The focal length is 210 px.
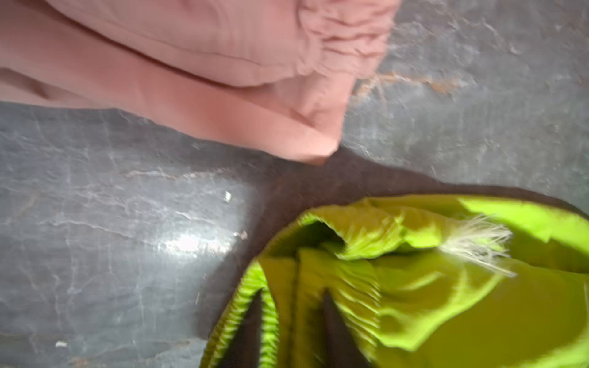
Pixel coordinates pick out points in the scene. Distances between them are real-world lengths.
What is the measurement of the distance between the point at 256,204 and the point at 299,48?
0.300ft

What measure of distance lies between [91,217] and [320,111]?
145mm

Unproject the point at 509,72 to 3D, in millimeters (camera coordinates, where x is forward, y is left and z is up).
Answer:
(163, -172, 81)

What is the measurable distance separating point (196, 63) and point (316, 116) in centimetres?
6.2

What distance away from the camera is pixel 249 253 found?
0.499ft

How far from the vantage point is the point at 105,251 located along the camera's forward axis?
128 millimetres

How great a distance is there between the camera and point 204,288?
0.151 m

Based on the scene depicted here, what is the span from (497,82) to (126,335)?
0.331 metres

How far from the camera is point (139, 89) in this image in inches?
3.21

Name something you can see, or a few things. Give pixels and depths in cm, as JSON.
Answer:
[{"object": "green waistband", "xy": [350, 287], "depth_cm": 8.6}, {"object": "pink shorts", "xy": [223, 63], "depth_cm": 8.6}]

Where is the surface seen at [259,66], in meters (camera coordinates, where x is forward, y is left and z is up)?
(0.089, 0.014, 0.047)

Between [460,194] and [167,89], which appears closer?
[167,89]

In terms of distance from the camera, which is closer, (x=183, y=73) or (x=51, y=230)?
(x=183, y=73)

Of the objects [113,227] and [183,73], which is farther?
[113,227]

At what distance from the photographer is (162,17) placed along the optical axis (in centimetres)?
7.1

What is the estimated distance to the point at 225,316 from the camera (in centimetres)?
7.7

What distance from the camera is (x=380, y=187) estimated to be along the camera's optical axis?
16.4 cm

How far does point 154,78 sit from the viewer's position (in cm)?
8.2
